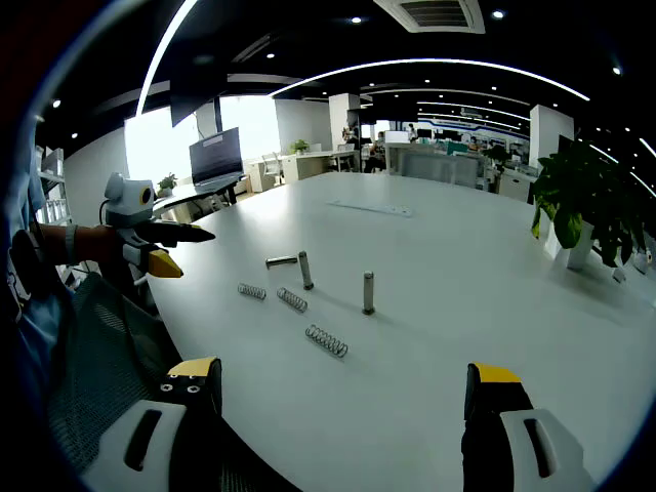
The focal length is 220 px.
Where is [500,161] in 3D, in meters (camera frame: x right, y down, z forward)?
(2.240, -1.379, 2.125)

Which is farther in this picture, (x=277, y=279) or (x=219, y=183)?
(x=219, y=183)

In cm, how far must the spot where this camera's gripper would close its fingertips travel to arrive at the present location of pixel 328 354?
10.6

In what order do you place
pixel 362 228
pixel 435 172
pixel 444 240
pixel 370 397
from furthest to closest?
pixel 435 172
pixel 362 228
pixel 444 240
pixel 370 397

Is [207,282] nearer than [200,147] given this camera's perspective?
Yes

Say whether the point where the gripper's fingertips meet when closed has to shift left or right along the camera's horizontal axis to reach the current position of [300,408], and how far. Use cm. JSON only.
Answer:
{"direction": "left", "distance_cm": 3.8}

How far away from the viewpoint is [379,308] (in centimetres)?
27.9

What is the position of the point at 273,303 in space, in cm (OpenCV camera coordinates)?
(-9.2, 6.1, 30.0)

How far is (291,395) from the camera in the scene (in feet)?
0.593

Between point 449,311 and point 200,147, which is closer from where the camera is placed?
point 449,311

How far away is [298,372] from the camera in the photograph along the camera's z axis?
0.669ft

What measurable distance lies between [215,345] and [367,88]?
6061mm

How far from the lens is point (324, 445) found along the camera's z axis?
0.443 ft

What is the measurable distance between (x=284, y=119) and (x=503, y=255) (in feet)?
18.034

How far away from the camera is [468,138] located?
176.16 inches

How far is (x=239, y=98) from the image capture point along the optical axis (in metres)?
3.359

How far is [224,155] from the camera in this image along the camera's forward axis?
86.4 centimetres

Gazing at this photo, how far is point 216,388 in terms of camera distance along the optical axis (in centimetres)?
8.2

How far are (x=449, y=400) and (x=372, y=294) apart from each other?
0.153 meters

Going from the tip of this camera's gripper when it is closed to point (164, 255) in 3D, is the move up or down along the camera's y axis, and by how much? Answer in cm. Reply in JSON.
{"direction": "up", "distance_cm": 6.8}

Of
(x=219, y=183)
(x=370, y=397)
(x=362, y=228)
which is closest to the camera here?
(x=370, y=397)

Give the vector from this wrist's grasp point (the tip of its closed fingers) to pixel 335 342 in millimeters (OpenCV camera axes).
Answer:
(-6, 25, 97)

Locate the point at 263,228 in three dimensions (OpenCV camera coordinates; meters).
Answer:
(-0.199, -0.092, 0.564)

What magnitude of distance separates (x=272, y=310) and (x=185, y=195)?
892mm

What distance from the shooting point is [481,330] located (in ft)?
0.726

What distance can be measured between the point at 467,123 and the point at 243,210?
6.576 metres

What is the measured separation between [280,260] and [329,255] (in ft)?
0.302
